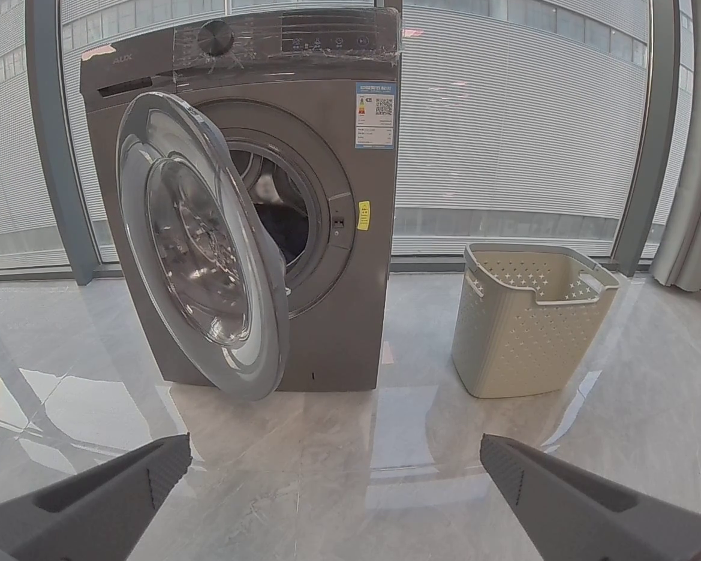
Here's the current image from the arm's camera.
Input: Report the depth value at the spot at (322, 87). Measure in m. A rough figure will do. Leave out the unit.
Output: 0.45
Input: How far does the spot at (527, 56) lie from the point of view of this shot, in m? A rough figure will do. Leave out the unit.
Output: 1.03
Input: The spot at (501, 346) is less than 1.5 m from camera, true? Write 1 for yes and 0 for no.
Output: 1
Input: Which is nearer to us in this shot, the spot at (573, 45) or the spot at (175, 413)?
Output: spot at (175, 413)
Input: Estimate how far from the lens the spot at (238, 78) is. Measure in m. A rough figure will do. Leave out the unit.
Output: 0.43
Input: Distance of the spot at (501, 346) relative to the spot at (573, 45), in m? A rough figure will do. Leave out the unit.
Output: 1.38
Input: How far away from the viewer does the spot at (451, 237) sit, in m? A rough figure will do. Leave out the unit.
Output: 1.47
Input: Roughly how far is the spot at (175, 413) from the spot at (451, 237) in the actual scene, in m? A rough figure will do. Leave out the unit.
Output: 1.34
